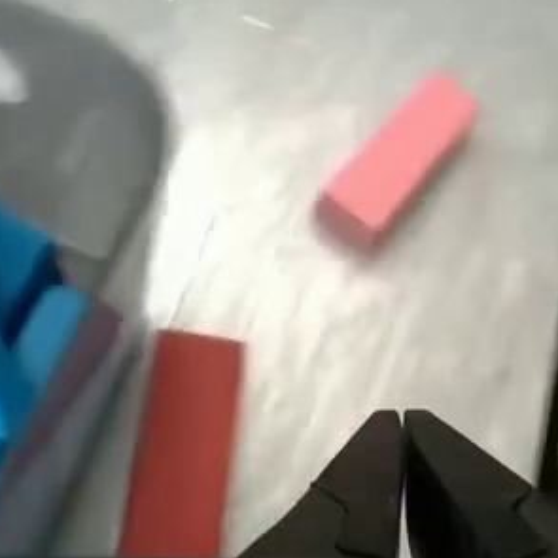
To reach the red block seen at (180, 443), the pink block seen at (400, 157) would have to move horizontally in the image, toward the left.
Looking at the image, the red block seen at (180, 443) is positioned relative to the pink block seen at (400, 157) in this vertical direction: down.
